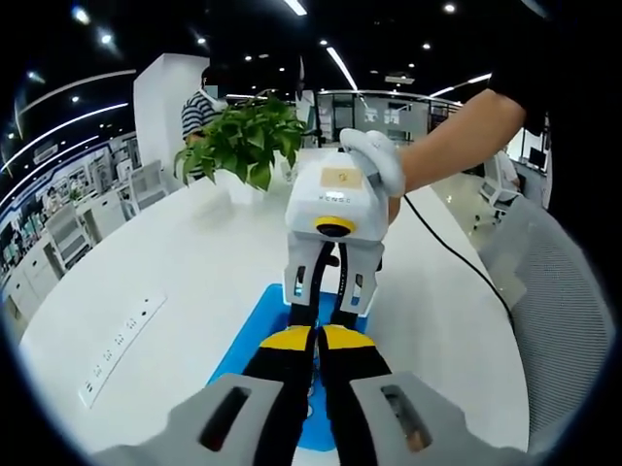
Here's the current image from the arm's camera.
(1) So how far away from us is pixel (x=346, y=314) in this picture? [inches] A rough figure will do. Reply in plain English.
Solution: The z-distance from the camera to pixel (x=346, y=314) is 6 in.
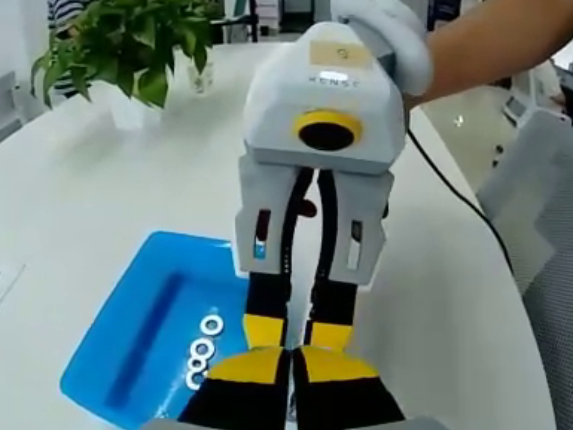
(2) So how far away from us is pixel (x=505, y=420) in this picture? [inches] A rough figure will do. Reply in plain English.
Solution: The z-distance from the camera to pixel (x=505, y=420) is 6 in.
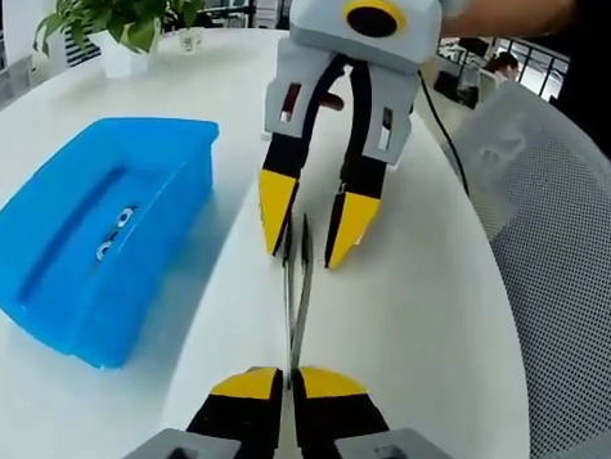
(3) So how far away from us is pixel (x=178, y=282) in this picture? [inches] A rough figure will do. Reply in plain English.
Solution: The z-distance from the camera to pixel (x=178, y=282) is 6 in.
